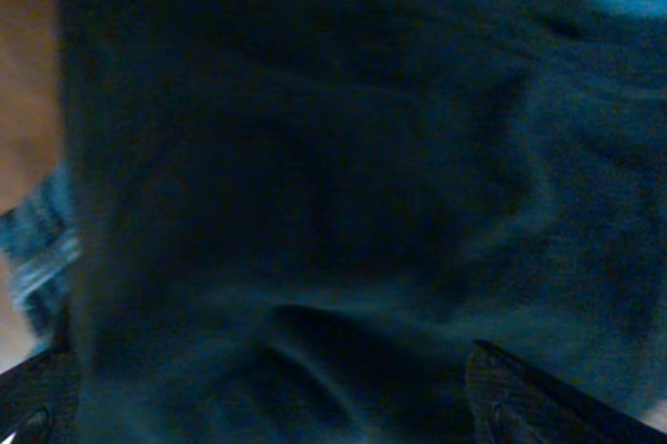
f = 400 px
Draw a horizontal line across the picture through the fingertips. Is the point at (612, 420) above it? No.
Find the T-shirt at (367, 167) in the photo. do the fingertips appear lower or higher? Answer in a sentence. In the photo, the fingertips appear lower than the T-shirt at (367, 167).
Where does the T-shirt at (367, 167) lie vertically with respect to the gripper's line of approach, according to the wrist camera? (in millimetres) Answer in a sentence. That's 12 mm up, gripper frame.
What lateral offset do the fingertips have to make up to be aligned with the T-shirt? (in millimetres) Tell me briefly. Approximately 45 mm right.
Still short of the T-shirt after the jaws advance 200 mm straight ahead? no
